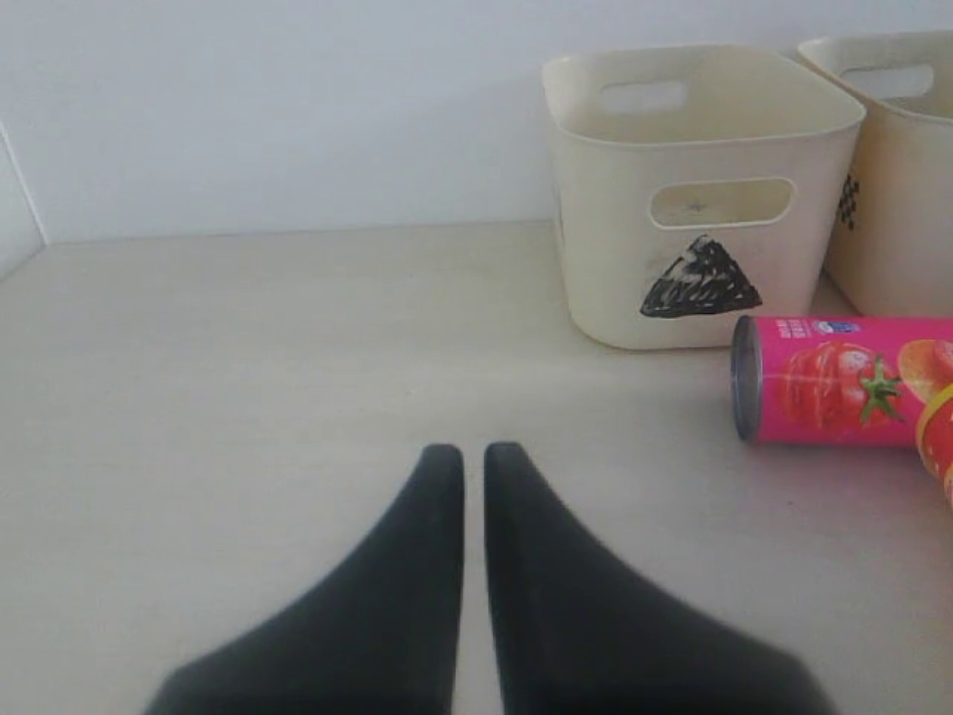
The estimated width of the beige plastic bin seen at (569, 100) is 16.0 cm.
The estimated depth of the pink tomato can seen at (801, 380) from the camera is 36.3 cm.
